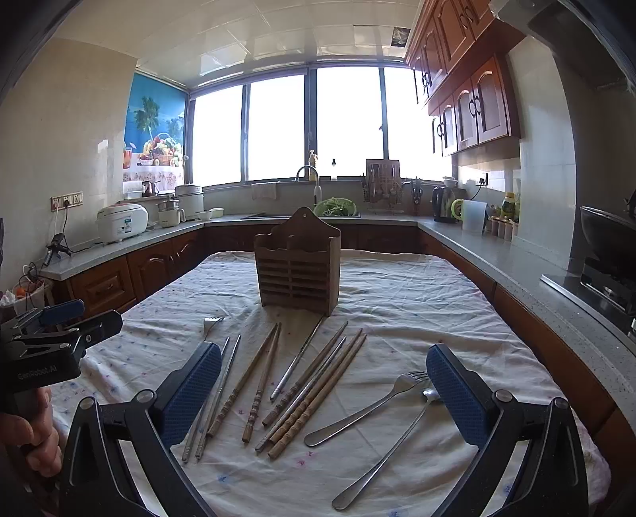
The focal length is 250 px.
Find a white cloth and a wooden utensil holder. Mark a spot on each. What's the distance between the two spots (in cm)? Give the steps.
White cloth: pixel (412, 302), depth ≈ 47.2 cm
Wooden utensil holder: pixel (297, 257), depth ≈ 42.0 cm
Offset in the image plane ≈ 24.1 cm
Depth offset = 47.2 - 42.0 = 5.2 cm
Straight-line distance = √(offset in the image plane² + depth offset²) = √(24.1² + 5.2²) = 24.7 cm
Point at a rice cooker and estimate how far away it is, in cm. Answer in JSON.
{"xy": [120, 221], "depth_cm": 102.2}
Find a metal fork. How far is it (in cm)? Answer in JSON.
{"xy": [407, 381], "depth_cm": 24.8}
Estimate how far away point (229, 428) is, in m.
0.20
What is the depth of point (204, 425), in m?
0.20
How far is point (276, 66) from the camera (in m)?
1.73
